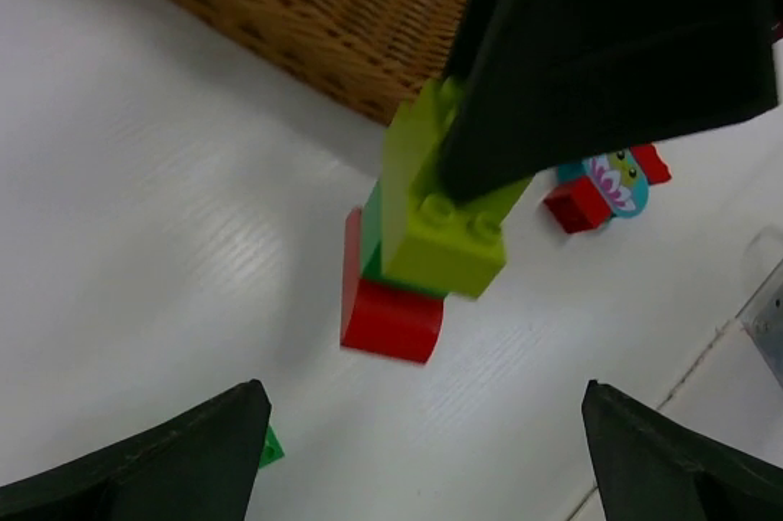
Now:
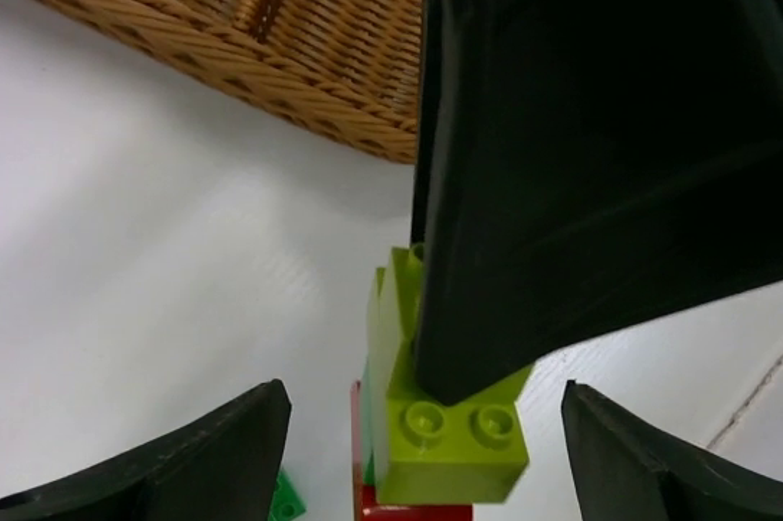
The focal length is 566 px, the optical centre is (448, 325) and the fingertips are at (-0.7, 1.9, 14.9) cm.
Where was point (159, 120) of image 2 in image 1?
[162, 57]
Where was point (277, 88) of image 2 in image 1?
[298, 33]
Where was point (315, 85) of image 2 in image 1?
[334, 35]
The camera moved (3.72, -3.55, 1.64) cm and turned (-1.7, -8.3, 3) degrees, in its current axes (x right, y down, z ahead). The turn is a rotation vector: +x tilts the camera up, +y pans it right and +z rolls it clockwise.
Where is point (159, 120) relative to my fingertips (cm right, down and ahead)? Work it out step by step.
In image 1: (162, 57)
Lens distortion: small
Corrected for the turn = (162, 57) rotated by (1.7, 8.3, -3) degrees = (242, 66)
Parallax in x = 242 - 159 = 83 px
Pixels from centre = 242 - 448 = -206 px
Depth = (focal length * move right - pixels from centre * move ahead) / parallax = (566 * 3.72 - (-206) * 1.64) / 83 = (2105.52 - (-337.84)) / 83 = 2443.36 / 83 = 29.4 cm
Right of the camera: about -15.2 cm
Down from the camera: about -10.8 cm
From the fingertips = (right, down, depth) - fingertips = (-15.2, -10.8, 29.4) - (-0.7, 1.9, 14.9) = (-14.5, -12.7, 14.5) cm
Is that point where the fingertips would close? no
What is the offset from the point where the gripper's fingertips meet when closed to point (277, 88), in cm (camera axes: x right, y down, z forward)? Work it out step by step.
In image 1: (298, 33)
Lens distortion: small
Corrected for the turn = (298, 33) rotated by (1.7, 8.3, -3) degrees = (366, 26)
Parallax in x = 366 - 277 = 89 px
Pixels from centre = 366 - 448 = -82 px
Depth = (focal length * move right - pixels from centre * move ahead) / parallax = (566 * 3.72 - (-82) * 1.64) / 89 = (2105.52 - (-134.48)) / 89 = 2240 / 89 = 25.2 cm
Right of the camera: about -7.7 cm
Down from the camera: about -10.7 cm
From the fingertips = (right, down, depth) - fingertips = (-7.7, -10.7, 25.2) - (-0.7, 1.9, 14.9) = (-7.0, -12.6, 10.3) cm
Is that point where the fingertips would close? no
